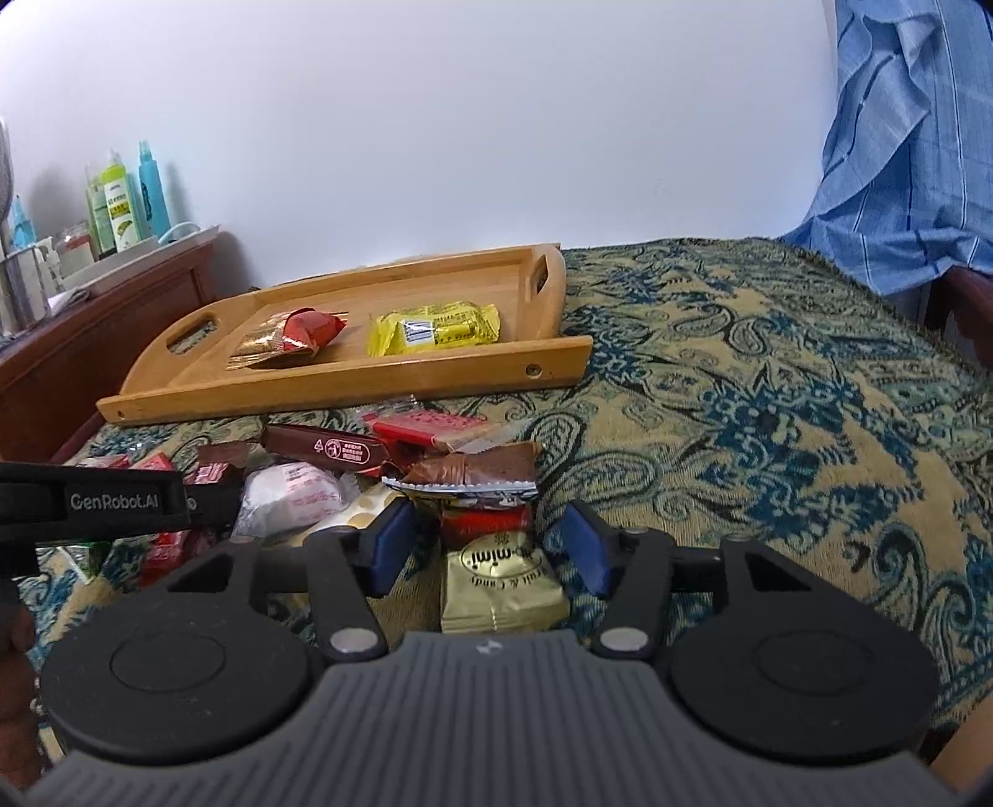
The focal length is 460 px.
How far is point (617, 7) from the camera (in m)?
0.457
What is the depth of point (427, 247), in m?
0.670
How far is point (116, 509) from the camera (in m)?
0.099
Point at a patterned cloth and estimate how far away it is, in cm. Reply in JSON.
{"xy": [750, 393], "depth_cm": 22.1}
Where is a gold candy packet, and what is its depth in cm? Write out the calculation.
Position in the image: (453, 323)
Edges: (369, 335), (499, 319)
Size in the image = √((499 − 369)² + (335 − 319)²) = 131 px
True size ≈ 8.3 cm
Distance = focal length × true size / size in the image = 460 × 8.3 / 131 = 29.1 cm
